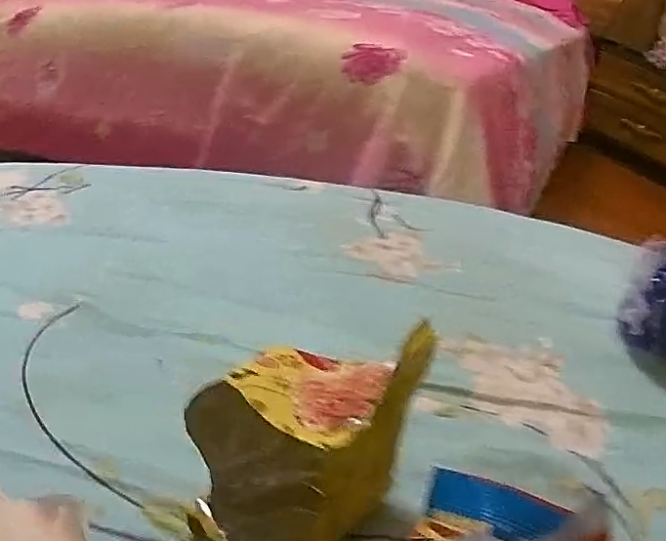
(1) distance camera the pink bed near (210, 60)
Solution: 62.2 cm
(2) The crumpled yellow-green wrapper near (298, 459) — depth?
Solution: 11.4 cm
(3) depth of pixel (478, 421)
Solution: 19.5 cm
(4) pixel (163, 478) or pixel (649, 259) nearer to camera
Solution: Pixel (163, 478)
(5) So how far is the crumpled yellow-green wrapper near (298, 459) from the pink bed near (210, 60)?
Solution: 58.6 cm
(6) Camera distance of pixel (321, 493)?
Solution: 11.6 cm
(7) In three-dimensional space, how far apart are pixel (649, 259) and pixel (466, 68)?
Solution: 39.9 cm
